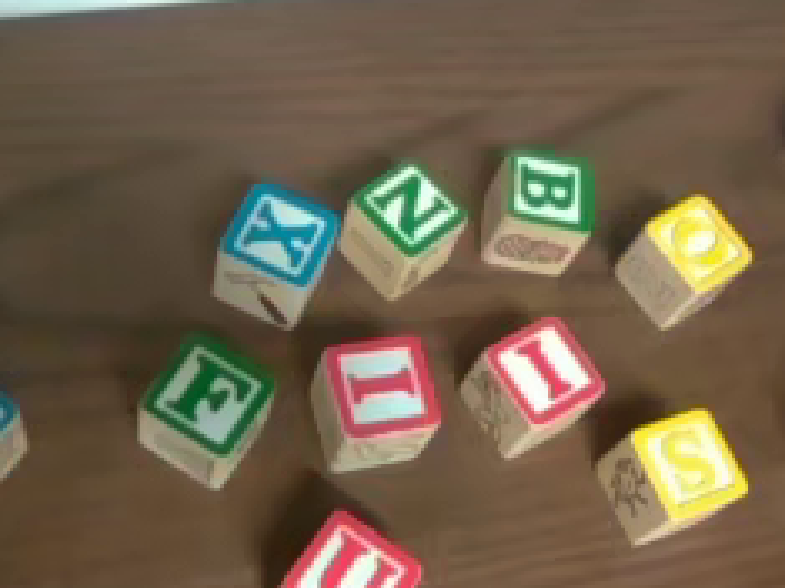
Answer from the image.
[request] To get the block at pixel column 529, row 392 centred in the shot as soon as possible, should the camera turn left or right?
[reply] right
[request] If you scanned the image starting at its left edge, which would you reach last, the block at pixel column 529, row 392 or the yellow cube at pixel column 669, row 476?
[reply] the yellow cube
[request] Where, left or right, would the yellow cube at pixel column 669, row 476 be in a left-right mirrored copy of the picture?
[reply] left
